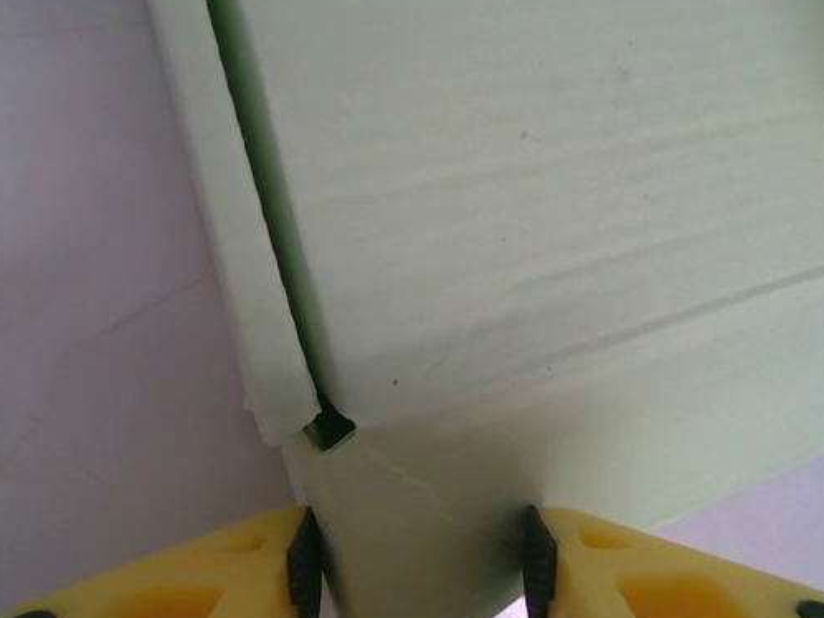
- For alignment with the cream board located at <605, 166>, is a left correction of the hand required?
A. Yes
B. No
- B. No
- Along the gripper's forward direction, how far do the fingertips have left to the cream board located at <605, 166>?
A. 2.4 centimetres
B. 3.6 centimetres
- A. 2.4 centimetres
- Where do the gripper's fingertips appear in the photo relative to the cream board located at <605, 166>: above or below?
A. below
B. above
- A. below
